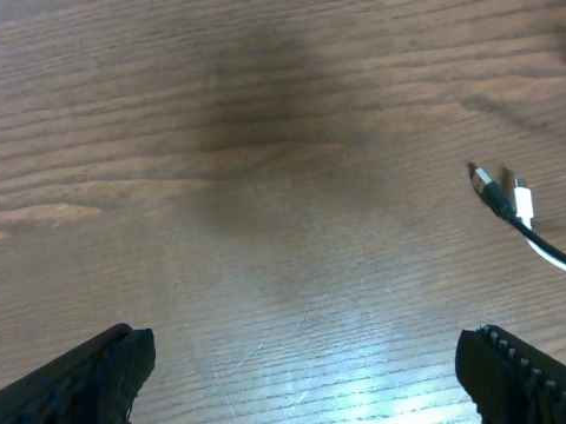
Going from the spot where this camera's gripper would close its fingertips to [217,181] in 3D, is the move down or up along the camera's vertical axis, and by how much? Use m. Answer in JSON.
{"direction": "up", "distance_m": 0.053}

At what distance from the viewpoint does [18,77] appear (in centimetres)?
26.3

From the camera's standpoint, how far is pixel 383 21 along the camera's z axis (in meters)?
0.250

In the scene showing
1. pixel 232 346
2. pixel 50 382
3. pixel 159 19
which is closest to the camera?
pixel 50 382

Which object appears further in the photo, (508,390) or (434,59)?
(434,59)

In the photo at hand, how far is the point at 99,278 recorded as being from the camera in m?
0.247

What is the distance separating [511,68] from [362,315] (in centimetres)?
18.8

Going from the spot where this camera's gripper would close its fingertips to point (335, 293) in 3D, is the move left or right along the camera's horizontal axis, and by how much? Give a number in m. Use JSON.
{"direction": "right", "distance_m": 0.028}

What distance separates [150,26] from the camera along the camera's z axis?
0.260 m

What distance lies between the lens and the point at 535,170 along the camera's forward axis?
0.769ft

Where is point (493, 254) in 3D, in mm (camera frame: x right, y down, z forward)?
(132, 27, 232)

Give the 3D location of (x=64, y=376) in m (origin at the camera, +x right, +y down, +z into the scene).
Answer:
(-0.038, 0.029, 0.069)

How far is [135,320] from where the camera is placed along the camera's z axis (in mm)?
243

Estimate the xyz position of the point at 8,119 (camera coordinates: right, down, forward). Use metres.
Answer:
(-0.179, -0.061, 0.261)

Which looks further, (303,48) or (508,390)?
(303,48)

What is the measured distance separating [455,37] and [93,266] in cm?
27.8

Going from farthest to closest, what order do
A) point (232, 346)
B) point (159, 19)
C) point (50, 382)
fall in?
point (159, 19) → point (232, 346) → point (50, 382)

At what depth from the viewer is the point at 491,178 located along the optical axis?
0.236 meters

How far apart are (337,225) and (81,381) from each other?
0.183m

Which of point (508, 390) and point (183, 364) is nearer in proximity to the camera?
point (508, 390)

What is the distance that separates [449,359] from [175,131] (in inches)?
8.86

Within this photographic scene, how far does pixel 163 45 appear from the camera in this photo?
0.258 meters

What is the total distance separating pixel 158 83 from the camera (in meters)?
0.256

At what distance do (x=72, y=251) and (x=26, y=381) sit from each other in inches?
8.00

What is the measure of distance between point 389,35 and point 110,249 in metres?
0.228

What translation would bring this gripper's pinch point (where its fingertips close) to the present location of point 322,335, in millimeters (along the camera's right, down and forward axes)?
(19, 42, 139)

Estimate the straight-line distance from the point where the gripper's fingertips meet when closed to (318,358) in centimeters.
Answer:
15.0
